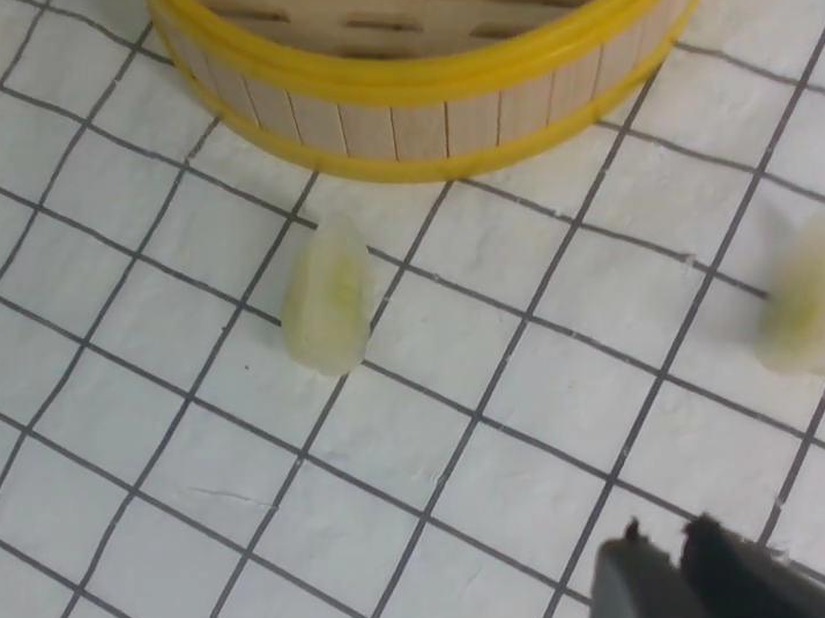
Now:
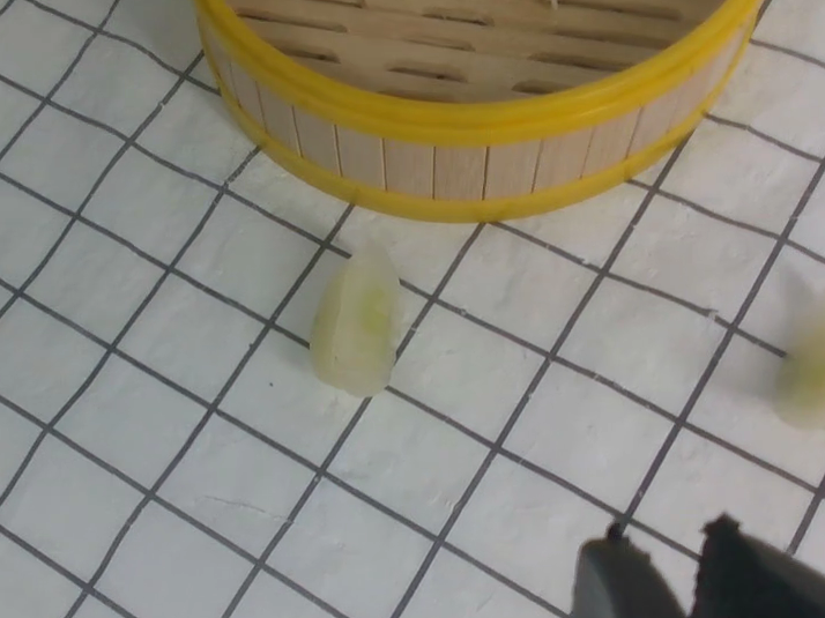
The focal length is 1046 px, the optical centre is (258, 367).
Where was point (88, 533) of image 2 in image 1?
[75, 534]
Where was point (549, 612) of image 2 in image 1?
[538, 581]
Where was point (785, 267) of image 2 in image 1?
[762, 202]
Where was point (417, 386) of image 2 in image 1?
[394, 358]
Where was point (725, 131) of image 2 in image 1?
[695, 59]
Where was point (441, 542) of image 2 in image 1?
[427, 517]
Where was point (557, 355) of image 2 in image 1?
[533, 314]
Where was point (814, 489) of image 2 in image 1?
[801, 434]
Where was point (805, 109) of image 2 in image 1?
[779, 27]
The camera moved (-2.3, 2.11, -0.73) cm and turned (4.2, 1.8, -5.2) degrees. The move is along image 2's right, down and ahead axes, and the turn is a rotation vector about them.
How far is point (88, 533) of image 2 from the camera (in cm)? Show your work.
Same point in image 1: (75, 534)
Lens distortion: small
With the camera's turn undone = (75, 534) rotated by (-4.2, -1.8, 5.2) degrees = (20, 596)
Parallax in x = 20 - 88 = -68 px
Pixels from centre = 20 - 258 = -238 px
Depth = (focal length * move right - pixels from centre * move ahead) / parallax = (1046 * (-2.3) - (-238) * (-0.73)) / (-68) = (-2405.8 - 173.74) / (-68) = -2579.54 / (-68) = 37.9 cm
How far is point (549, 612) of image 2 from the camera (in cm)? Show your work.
Same point in image 1: (538, 581)
Lens distortion: small
With the camera's turn undone = (538, 581) rotated by (-4.2, -1.8, 5.2) degrees = (484, 684)
Parallax in y = 684 - 612 = 72 px
Pixels from centre = 684 - 367 = 317 px
Depth = (focal length * move down - pixels from centre * move ahead) / parallax = (1046 * 2.11 - 317 * (-0.73)) / 72 = (2207.06 - (-231.41)) / 72 = 2438.47 / 72 = 33.9 cm
